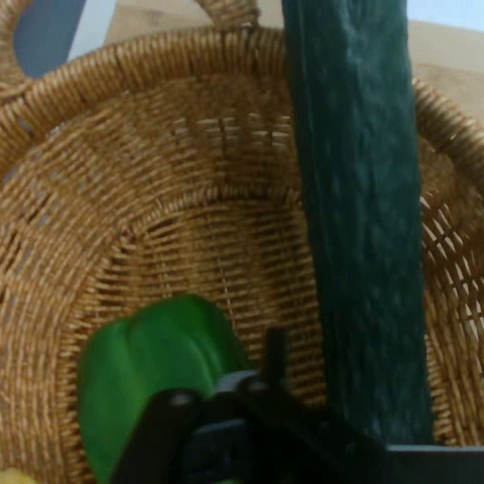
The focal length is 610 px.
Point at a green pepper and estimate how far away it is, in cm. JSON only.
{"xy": [179, 343], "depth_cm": 22.5}
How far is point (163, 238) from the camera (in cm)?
28.6
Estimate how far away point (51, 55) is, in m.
0.31
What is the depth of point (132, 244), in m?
0.29
